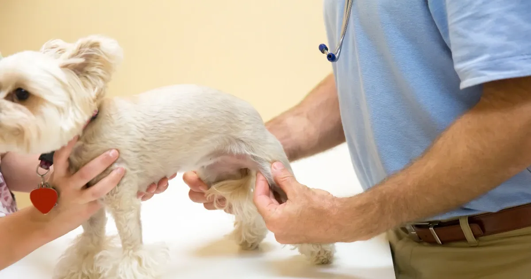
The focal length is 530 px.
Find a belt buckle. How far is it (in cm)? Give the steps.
Location: (430, 227)
Endpoints: (405, 228), (436, 233)
Size in pixels = sqrt((436 - 405)^2 + (233 - 228)^2) = 31 px
Real size: about 3.8 cm
Depth = focal length * real size / size in pixels = 530 * 3.8 / 31 = 65.0 cm
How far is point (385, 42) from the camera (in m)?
0.583
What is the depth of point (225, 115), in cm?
62.6
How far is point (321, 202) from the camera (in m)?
0.586
